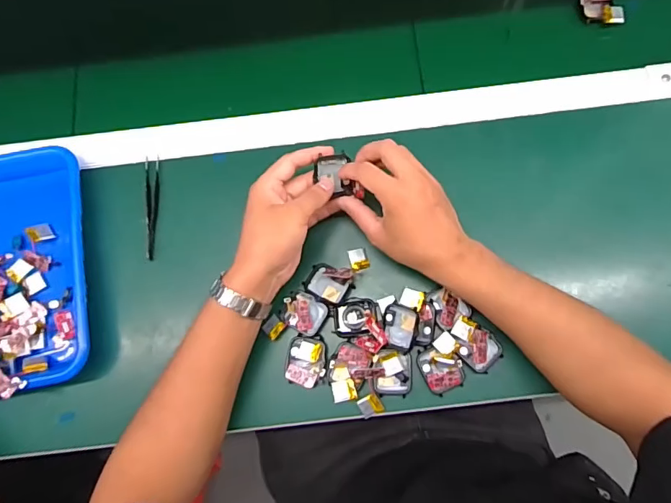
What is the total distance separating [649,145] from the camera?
0.44 metres

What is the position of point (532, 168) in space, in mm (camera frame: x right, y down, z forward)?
(213, -89, 463)

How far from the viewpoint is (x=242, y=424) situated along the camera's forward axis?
43.9cm

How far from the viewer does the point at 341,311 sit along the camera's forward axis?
1.488ft

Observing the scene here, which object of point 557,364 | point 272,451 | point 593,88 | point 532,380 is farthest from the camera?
point 272,451

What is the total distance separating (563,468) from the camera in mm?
547

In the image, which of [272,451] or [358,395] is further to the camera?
[272,451]

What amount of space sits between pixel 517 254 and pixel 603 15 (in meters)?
0.29

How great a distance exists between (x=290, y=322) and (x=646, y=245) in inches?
14.58

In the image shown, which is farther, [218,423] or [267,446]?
[267,446]

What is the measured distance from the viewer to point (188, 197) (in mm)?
521

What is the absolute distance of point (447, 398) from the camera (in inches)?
16.77

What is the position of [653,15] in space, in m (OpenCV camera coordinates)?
(0.347, -0.258, 0.457)

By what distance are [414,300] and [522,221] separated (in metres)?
0.15

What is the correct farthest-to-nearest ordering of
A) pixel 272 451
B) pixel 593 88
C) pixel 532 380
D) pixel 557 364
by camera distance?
1. pixel 272 451
2. pixel 593 88
3. pixel 532 380
4. pixel 557 364

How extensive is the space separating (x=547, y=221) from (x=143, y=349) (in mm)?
441

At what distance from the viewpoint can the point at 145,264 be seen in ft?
1.64

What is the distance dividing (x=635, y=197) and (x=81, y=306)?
0.57 metres

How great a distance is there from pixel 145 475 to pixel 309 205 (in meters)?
0.26

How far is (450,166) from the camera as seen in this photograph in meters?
0.47

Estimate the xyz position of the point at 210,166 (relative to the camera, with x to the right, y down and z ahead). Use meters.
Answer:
(-0.142, -0.098, 0.528)

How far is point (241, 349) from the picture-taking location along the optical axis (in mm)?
413

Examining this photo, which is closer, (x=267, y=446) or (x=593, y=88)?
(x=593, y=88)
